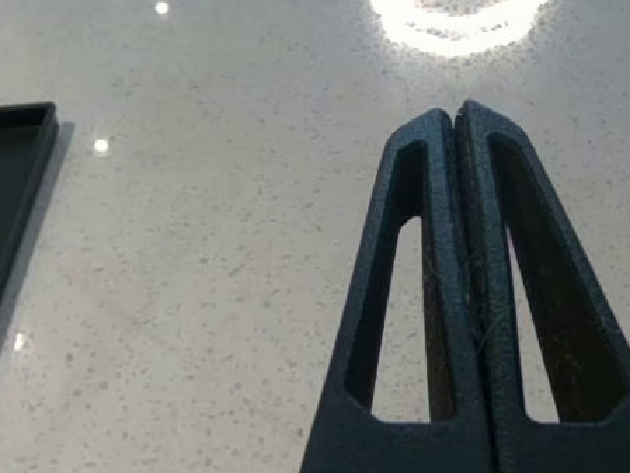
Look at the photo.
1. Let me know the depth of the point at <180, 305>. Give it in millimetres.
Depth: 443 millimetres.
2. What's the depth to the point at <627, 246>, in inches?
It's about 17.1 inches away.
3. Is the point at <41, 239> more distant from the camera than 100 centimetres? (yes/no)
No
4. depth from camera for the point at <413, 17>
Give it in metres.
It's roughly 0.596 metres from the lens.
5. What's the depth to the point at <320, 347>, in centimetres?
41.7 centimetres or so.
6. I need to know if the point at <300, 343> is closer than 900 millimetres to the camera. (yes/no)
Yes
